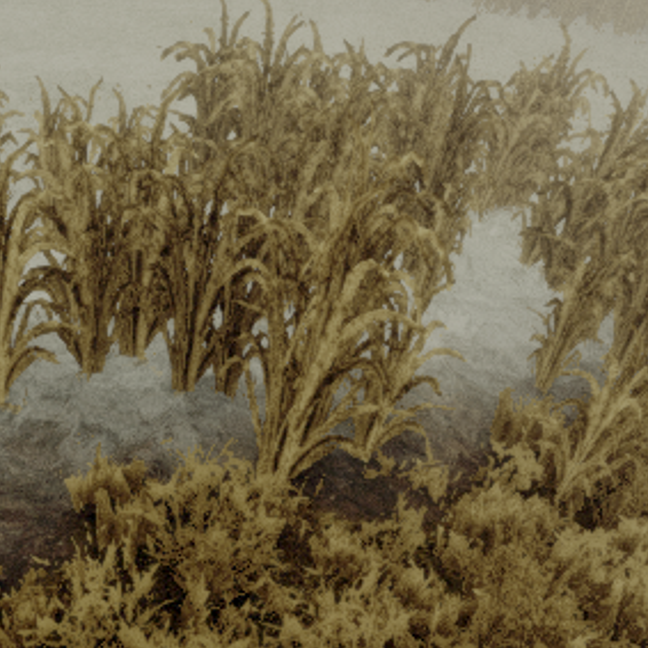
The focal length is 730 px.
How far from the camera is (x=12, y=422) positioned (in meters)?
4.22

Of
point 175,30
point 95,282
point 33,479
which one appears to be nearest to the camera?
point 33,479

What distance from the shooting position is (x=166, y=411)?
465 cm

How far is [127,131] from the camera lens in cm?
622

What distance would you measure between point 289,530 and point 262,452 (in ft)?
1.48

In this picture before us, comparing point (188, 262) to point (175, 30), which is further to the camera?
point (175, 30)

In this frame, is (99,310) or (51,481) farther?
(99,310)

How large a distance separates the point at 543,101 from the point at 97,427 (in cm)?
614

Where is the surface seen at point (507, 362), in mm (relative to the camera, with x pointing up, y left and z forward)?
(-339, -1385, 6148)

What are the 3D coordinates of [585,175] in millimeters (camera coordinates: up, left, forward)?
(1258, -2181, 6991)

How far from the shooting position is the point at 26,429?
4.19 meters

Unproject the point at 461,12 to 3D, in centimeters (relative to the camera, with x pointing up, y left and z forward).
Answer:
(778, -322, 2004)

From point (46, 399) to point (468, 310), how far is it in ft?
12.6

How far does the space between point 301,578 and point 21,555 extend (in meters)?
1.43

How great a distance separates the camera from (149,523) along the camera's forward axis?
355cm

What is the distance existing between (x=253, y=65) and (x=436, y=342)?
2.67 meters

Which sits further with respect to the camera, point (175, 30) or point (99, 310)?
point (175, 30)

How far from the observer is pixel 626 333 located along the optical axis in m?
6.18

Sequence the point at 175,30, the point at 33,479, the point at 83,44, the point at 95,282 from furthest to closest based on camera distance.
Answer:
the point at 175,30, the point at 83,44, the point at 95,282, the point at 33,479

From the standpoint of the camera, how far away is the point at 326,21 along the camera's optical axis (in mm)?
16487

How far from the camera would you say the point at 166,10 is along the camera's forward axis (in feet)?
48.2

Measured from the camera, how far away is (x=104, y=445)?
4.23 metres

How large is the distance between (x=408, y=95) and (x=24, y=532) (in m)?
6.06
